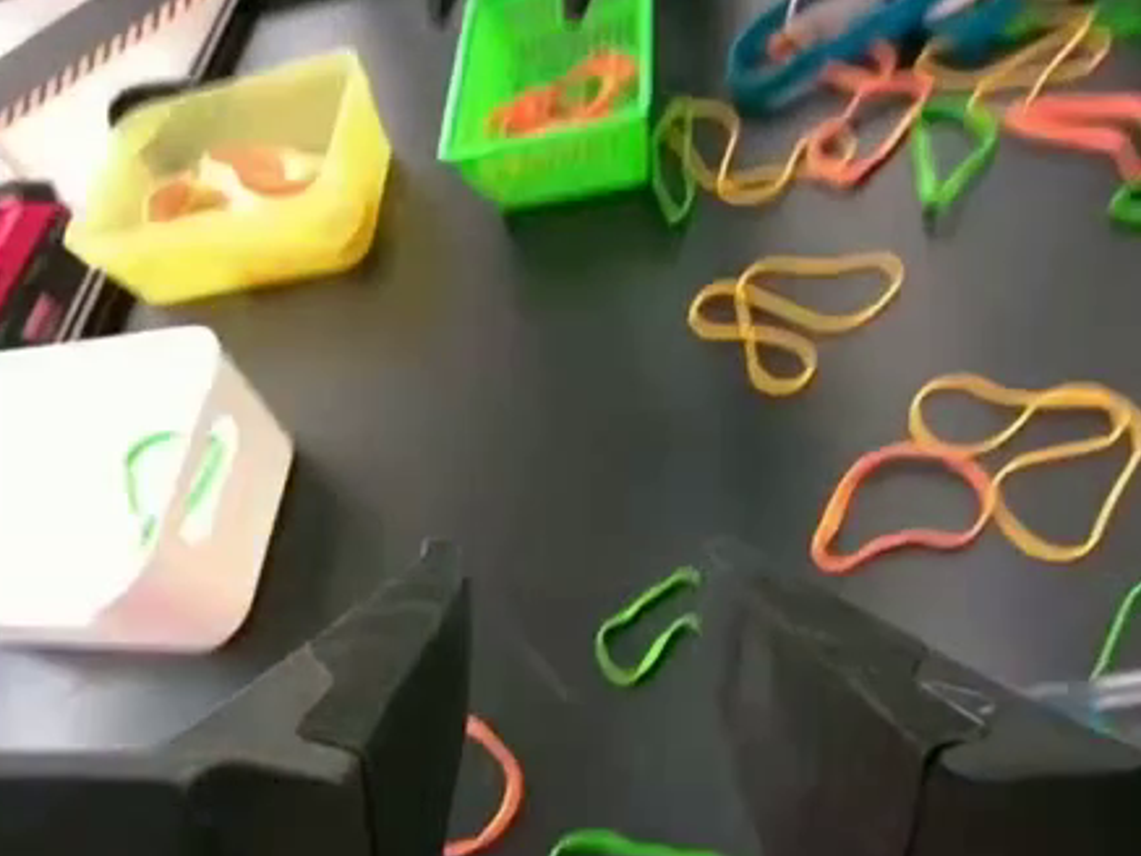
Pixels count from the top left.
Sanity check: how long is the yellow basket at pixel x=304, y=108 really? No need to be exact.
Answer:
20 cm
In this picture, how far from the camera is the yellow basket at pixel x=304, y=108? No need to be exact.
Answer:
54 cm
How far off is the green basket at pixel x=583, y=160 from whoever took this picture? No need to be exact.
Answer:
45 cm
